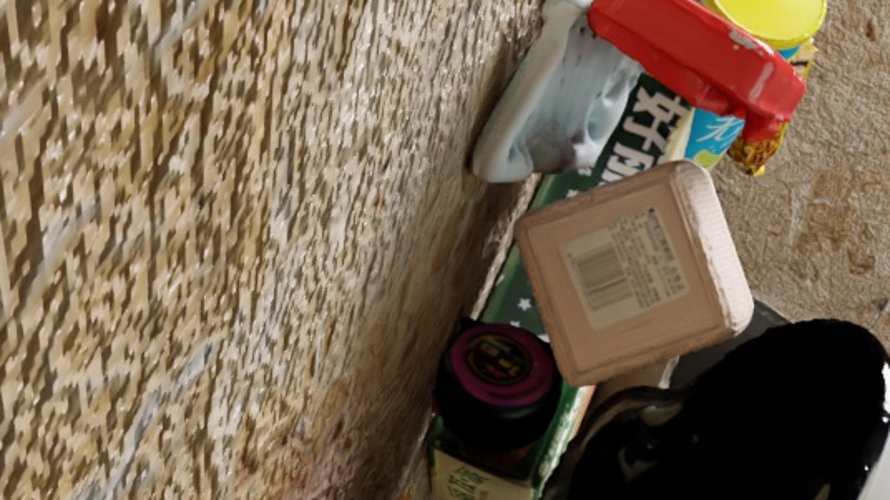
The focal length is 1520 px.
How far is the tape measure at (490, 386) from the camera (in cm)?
68.9
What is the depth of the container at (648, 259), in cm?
68.3
